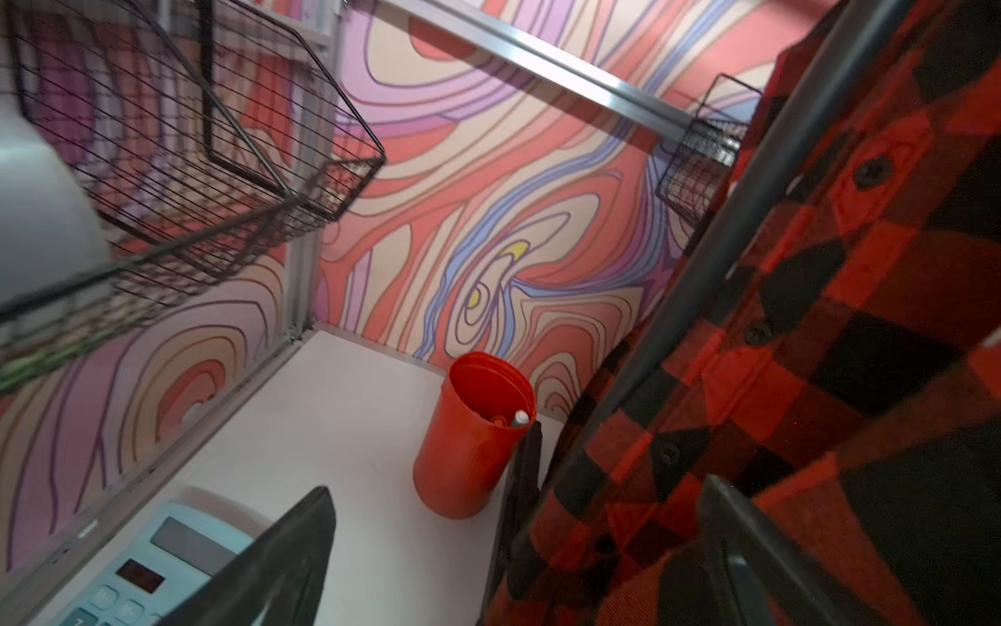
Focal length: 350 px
need width of the red cup near [472, 434]
Tell me briefly. Side to side, the width of the red cup near [472, 434] is about 0.094 m.
How far do you reckon the red cup near [472, 434] is from the calculator near [156, 564]? Tell me briefly. Going straight from the red cup near [472, 434] to the calculator near [156, 564] covers 0.260 m.
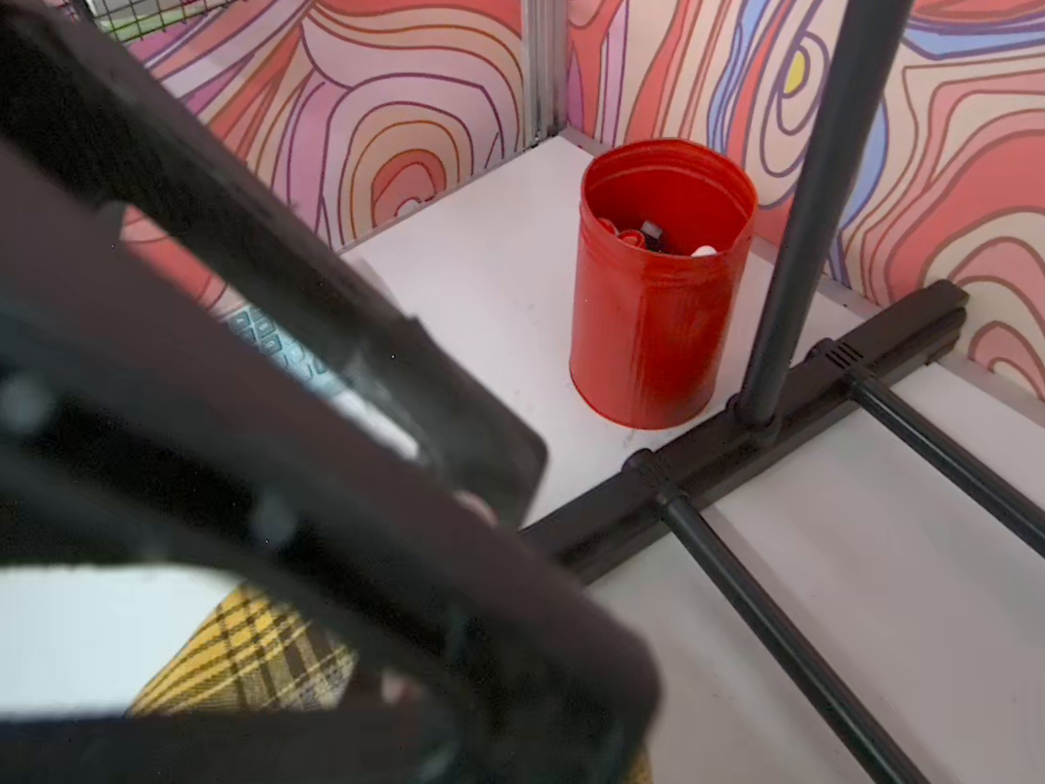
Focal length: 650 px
need width of the round tub near [657, 312]
Tell me briefly. Side to side, the width of the round tub near [657, 312] is about 0.095 m.
